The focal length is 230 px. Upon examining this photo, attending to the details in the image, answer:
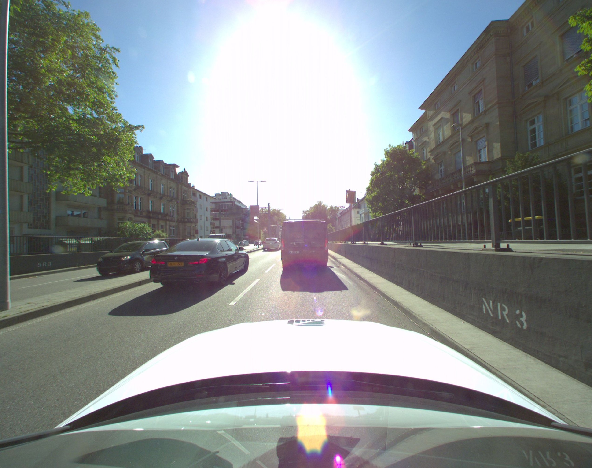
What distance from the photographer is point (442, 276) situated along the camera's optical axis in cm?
395

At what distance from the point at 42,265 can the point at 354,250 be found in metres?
16.7

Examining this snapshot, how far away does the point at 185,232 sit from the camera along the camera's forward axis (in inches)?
2017

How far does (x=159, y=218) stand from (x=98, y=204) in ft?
44.7

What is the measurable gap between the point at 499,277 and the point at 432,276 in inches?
59.6

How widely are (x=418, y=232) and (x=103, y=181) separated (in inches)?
990

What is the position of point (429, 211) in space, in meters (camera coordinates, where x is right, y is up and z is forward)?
(2.94, 0.49, 4.86)

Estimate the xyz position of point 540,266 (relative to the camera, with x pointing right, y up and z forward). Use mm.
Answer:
(2516, -327, 2247)

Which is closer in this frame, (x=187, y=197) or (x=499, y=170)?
(x=499, y=170)

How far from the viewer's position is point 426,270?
4.47 meters

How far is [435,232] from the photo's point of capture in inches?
184

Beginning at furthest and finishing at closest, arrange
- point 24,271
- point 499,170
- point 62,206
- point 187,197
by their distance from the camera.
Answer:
point 187,197 → point 62,206 → point 499,170 → point 24,271

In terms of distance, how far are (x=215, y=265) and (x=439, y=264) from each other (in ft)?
17.8

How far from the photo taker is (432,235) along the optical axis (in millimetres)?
4845

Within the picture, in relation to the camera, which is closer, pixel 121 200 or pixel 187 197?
pixel 121 200

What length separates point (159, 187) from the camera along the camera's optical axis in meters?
44.3

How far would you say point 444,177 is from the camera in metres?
22.0

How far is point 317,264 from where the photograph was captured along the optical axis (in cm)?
941

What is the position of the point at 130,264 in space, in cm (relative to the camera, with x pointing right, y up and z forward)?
(-772, -142, 1089)

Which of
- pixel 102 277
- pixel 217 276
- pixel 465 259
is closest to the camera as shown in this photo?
pixel 465 259

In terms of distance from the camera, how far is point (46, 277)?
38.0ft

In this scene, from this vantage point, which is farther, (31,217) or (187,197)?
(187,197)

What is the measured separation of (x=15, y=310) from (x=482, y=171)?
2501 cm
